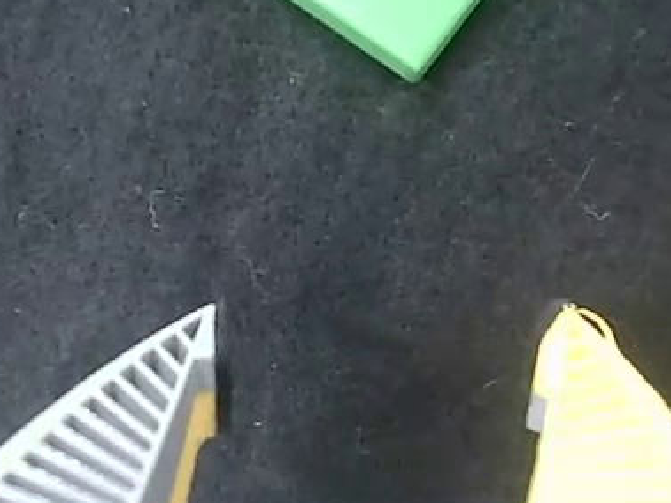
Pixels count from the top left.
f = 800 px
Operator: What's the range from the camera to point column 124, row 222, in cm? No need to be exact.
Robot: 15 cm
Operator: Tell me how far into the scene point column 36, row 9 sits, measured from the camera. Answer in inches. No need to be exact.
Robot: 6 in
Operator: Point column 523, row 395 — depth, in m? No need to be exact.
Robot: 0.15 m
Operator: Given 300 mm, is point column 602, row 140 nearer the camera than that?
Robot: yes
